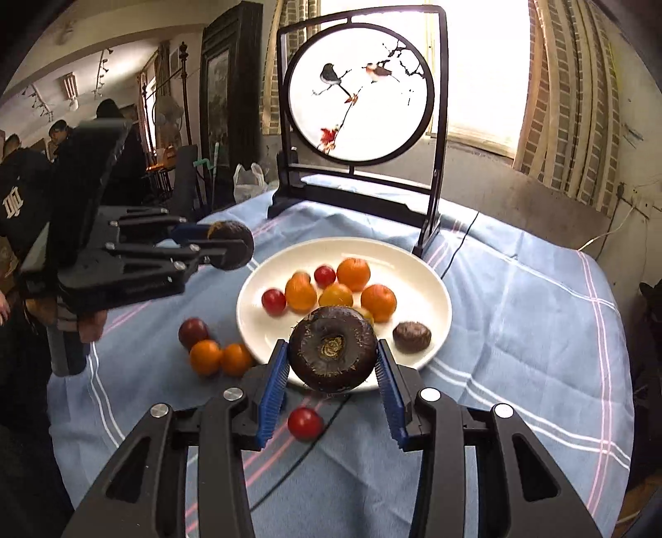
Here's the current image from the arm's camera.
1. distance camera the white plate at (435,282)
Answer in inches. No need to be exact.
12 inches
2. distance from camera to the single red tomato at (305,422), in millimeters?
187 millimeters
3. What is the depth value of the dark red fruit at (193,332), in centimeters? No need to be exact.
25 centimeters
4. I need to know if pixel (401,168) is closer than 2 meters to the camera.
yep
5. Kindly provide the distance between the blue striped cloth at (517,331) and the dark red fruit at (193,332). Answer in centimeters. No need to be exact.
41 centimeters
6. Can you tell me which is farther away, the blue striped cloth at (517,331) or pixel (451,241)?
pixel (451,241)
